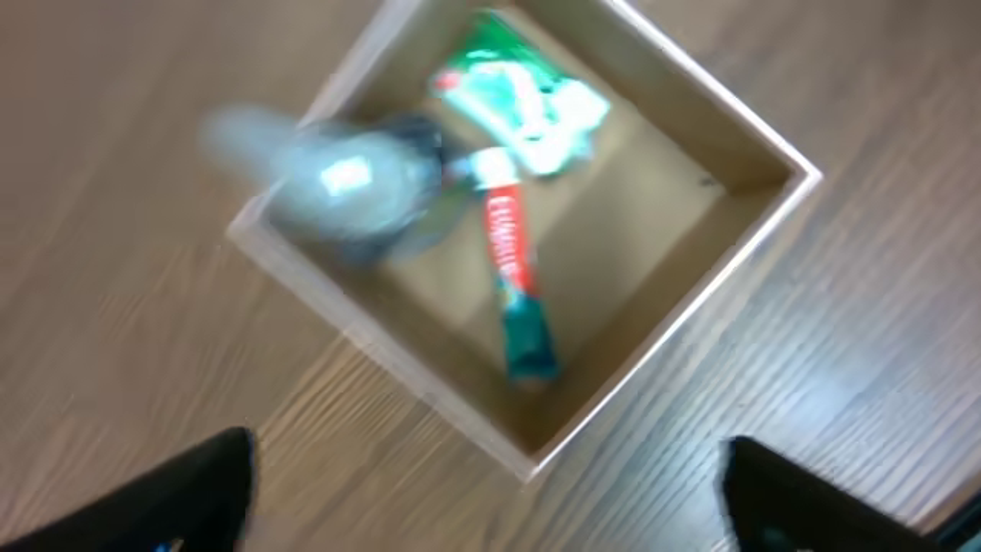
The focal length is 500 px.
If the arm drove the camera straight at either of the tube @ [511, 284] or the bottle @ [353, 184] at the same speed, which would leave more time to stop before impact?
The tube.
If the bottle @ [353, 184] and the tube @ [511, 284] were packed into a tray keeping their left-to-right order from the photo, which end would the bottle @ [353, 184] go in, right or left?
Left.
To crop this photo so the tube @ [511, 284] is cut out but the bottle @ [353, 184] stays in, which side should be trimmed: right or left?
Right.
For a narrow frame that holds only half the photo, left or right, which half should go in so the part of the box @ [676, 315] is excluded?
Left.
